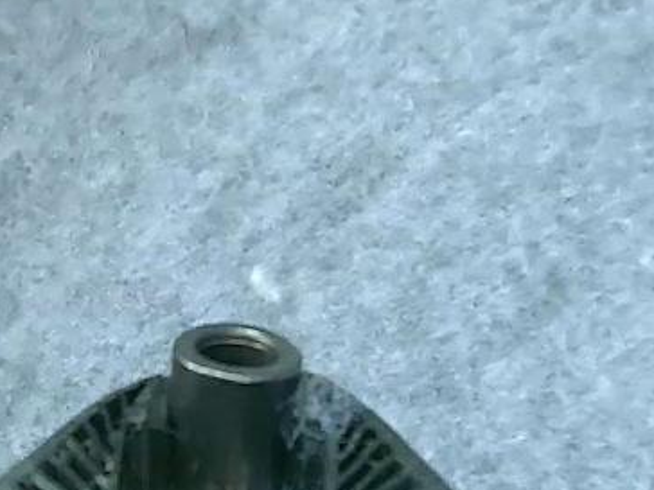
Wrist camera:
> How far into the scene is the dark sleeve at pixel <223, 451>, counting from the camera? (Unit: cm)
11.0 centimeters.
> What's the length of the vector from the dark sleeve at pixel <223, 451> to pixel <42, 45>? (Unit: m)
0.134 meters.
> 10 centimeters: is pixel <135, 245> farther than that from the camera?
Yes.
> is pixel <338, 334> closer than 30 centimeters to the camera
Yes.
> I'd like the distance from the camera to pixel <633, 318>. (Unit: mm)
159 millimeters.
